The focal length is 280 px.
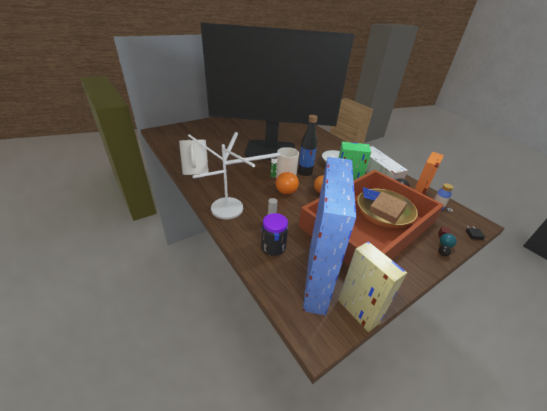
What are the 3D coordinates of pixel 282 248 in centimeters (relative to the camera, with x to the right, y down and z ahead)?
(2.6, 11.6, 76.5)

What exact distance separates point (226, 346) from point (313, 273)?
1.02 metres

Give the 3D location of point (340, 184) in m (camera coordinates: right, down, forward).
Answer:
(0.128, -0.040, 0.533)

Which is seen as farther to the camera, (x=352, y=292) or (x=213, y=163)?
(x=213, y=163)

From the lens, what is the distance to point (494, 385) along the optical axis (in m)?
1.29

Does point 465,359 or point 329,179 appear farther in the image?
point 465,359

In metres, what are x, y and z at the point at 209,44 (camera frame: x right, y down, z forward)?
(-0.230, -0.584, 1.017)

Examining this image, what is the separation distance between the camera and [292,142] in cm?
135.1

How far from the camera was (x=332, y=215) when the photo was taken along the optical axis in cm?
46.6

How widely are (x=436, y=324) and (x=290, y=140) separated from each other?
1.26 m

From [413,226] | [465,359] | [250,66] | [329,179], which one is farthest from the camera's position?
[465,359]

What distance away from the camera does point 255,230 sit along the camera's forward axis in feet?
2.80

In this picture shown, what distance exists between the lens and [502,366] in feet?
4.45

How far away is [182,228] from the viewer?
185.3 centimetres

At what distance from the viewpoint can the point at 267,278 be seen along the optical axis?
2.357ft

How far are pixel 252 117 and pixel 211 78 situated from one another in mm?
217

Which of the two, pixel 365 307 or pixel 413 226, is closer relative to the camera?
pixel 365 307

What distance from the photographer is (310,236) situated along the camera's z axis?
84.6 centimetres

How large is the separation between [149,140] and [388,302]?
1.18 meters

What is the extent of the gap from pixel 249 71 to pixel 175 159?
17.94 inches

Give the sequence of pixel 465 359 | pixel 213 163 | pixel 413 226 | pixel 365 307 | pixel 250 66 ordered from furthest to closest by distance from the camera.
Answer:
pixel 465 359
pixel 213 163
pixel 250 66
pixel 413 226
pixel 365 307

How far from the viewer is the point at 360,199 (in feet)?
3.10

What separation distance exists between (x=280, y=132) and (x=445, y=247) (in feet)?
3.04
